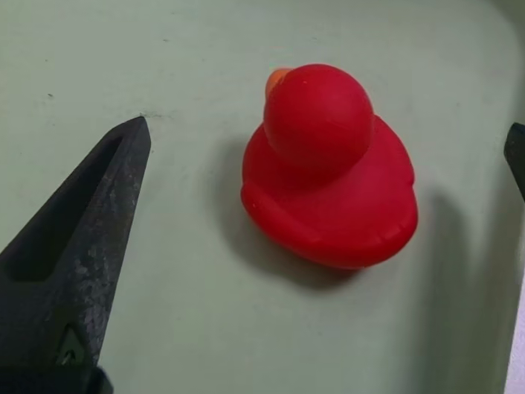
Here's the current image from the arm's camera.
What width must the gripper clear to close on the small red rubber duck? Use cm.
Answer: To grasp the small red rubber duck, the gripper must open about 4.4 cm.
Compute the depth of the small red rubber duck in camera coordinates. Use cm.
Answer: The image puts the small red rubber duck at a depth of 11.6 cm.
